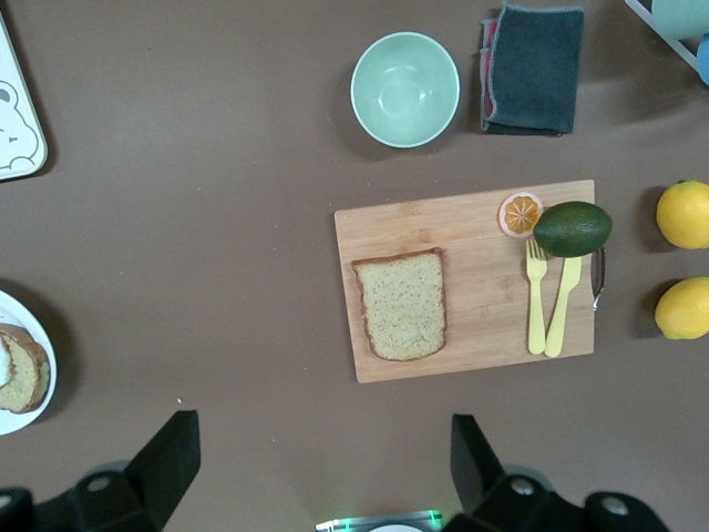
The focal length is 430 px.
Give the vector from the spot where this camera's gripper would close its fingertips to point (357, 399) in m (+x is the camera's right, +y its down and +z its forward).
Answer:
(0.011, 0.128, 0.448)

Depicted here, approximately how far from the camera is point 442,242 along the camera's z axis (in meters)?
0.55

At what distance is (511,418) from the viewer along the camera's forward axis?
2.036 ft

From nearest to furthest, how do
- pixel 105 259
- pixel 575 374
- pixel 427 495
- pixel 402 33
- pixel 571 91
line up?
pixel 402 33
pixel 571 91
pixel 105 259
pixel 575 374
pixel 427 495

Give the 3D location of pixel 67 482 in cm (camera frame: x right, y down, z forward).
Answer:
(-43.6, 32.2, 63.7)

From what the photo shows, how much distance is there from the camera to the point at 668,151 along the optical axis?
0.54 meters

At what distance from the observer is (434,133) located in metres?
0.48

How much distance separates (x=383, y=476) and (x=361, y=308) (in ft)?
0.89

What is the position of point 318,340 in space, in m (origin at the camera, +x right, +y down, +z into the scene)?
(-0.053, 0.100, 0.592)

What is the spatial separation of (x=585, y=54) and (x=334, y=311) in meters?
0.45

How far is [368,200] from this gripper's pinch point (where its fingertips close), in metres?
0.41

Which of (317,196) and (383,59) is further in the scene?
(317,196)

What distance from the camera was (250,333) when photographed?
1.928ft

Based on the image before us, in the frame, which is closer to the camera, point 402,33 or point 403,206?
point 402,33

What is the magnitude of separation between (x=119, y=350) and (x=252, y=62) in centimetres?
42.3

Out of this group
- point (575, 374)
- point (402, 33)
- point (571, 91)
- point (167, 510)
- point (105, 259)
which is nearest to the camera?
point (167, 510)

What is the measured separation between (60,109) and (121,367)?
0.34m

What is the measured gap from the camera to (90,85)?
514 mm

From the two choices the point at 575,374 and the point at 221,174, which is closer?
the point at 221,174

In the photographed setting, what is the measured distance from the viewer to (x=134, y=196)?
54.5cm

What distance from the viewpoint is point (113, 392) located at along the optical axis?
23.85 inches

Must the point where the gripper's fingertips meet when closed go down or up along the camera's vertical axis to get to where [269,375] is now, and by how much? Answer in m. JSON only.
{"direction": "down", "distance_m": 0.091}

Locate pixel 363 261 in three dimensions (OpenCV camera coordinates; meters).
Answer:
(0.009, -0.009, 0.552)

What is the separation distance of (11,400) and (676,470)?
3.099 feet

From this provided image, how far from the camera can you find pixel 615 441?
631 millimetres

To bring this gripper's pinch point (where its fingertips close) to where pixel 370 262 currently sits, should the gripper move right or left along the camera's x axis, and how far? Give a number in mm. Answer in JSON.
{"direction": "right", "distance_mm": 28}

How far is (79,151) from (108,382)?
0.32m
